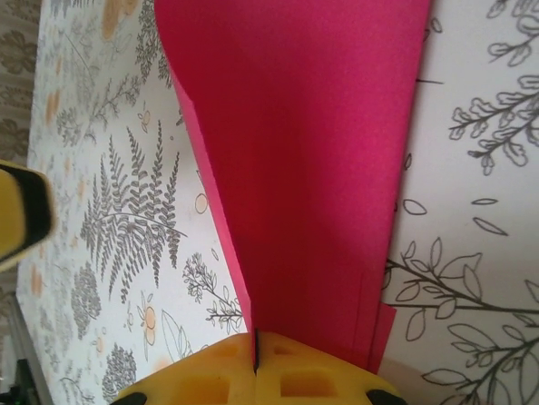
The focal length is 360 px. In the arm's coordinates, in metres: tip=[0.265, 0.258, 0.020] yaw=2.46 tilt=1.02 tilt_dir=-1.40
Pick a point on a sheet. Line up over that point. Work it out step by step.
Sheet: pixel (312, 161)
Spot straight below the gripper: (282, 344)
Offset right in the image ≈ 0.018 m
Offset up in the image ≈ 0.047 m
Image right, in the arm's axes = (cos(yaw), sin(yaw)) = (cos(2.46), sin(2.46)) = (-0.777, 0.630)
Image up, in the arm's axes = (-sin(yaw), cos(yaw)) = (-0.630, -0.777)
Move = offset right × image right + offset up × image up = 0.018 × (-0.777, 0.630) + 0.047 × (-0.630, -0.777) = (-0.044, -0.025) m
Target = tip + move = (0.265, 0.258) + (-0.044, -0.025) = (0.221, 0.233) m
Length of the move = √((-0.044)² + (-0.025)²) = 0.051 m
Lined up before the move (within 0.02 m)? 0.051 ≥ 0.02, so no
